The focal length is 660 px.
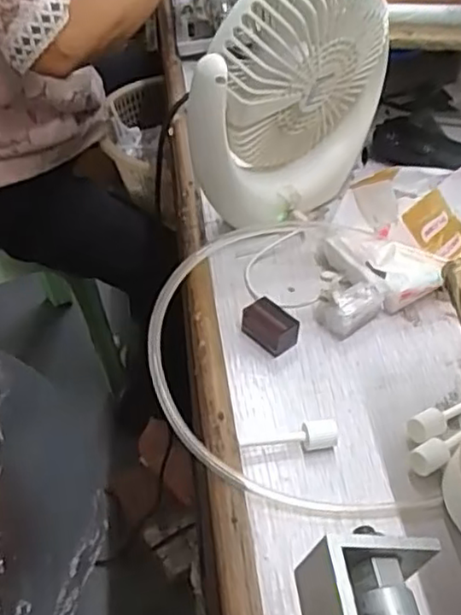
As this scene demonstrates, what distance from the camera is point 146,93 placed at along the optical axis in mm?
1151

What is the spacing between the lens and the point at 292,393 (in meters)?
0.463

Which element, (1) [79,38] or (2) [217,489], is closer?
(2) [217,489]

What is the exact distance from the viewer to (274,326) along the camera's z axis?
1.581 feet

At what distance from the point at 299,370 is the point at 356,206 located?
166mm

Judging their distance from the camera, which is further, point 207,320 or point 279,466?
point 207,320

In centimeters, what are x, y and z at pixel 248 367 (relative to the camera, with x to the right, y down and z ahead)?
(1.4, 4.5, 48.2)

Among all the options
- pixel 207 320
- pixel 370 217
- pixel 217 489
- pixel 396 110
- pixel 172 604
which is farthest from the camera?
pixel 172 604

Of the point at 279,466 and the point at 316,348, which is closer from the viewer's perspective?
the point at 279,466

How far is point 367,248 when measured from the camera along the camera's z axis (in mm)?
516

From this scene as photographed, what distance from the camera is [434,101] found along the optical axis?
772 millimetres

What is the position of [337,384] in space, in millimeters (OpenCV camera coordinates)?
(78, 56, 470)

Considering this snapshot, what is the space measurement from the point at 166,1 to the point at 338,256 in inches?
21.15

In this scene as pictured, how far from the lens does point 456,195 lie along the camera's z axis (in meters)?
0.540

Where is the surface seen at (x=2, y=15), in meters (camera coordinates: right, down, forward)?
(-0.223, -0.286, 0.672)

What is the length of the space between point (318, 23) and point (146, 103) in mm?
740

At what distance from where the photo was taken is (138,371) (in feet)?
4.393

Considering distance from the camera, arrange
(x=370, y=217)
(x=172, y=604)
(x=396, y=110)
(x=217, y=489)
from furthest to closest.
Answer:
(x=172, y=604)
(x=396, y=110)
(x=370, y=217)
(x=217, y=489)

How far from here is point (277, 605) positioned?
1.165ft

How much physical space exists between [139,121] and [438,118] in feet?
1.946

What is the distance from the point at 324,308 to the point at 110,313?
3.398 ft

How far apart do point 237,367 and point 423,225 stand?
20.2 cm

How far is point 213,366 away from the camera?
47.2 centimetres
